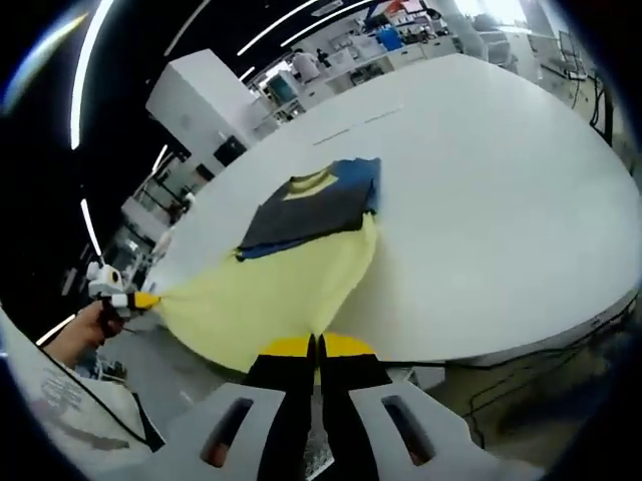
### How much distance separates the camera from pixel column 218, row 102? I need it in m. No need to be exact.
2.36

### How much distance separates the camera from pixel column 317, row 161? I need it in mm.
532

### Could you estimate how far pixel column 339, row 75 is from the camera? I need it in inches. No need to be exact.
72

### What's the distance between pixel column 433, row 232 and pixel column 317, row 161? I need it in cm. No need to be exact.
39

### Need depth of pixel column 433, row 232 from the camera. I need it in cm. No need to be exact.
22

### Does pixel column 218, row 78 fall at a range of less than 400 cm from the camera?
yep

